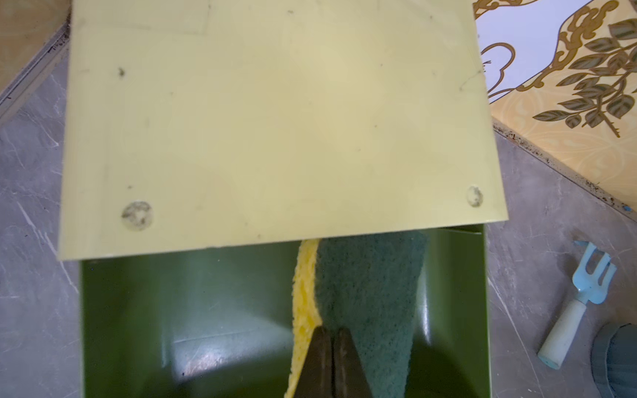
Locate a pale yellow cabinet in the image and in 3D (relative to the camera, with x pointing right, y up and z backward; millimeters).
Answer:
[277, 113], at (-16, 33, -101)

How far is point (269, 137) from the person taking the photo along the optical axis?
0.324 feet

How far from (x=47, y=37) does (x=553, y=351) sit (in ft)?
2.641

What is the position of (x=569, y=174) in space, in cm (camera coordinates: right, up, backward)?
(47.6, 4.3, -44.9)

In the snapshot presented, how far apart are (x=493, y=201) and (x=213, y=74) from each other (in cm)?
13.5

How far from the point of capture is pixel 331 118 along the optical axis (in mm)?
106

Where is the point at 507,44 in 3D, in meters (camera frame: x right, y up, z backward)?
(0.262, 0.199, -0.333)

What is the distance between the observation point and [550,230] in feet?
1.318

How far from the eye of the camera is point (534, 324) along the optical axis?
364 millimetres

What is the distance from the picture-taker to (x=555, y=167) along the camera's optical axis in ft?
1.457

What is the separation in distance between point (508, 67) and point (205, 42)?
17.07 inches

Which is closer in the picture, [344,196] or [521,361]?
[344,196]

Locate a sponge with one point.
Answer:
(370,293)

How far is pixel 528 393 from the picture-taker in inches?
13.50

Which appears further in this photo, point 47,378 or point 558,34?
point 558,34

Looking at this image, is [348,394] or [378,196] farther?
[378,196]

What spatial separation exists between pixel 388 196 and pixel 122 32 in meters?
0.119

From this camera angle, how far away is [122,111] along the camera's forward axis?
0.091 m

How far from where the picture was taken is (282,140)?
100 millimetres
